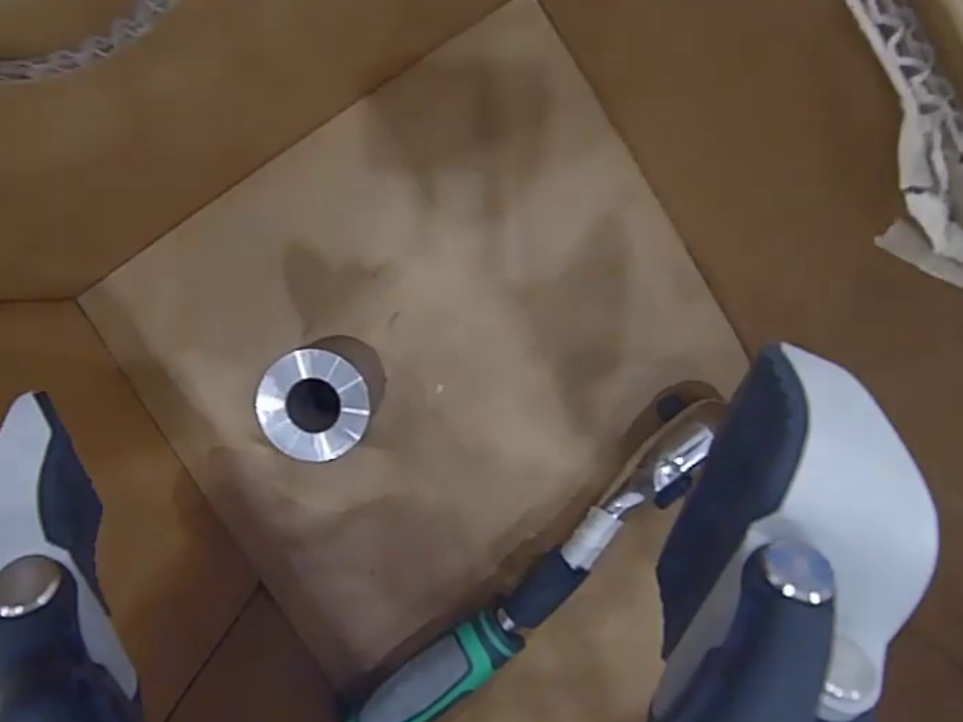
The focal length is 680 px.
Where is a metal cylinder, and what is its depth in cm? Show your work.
Location: (317, 399)
Edges: (255, 400), (379, 400)
Size in pixels = 379 - 255 = 124 px
Physical size ≈ 4.2 cm
Distance = focal length · physical size / size in pixels = 680 · 4.2 / 124 = 23.0 cm
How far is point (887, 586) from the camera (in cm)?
7.7
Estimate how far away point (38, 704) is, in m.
0.07
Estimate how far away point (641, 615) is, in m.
0.28
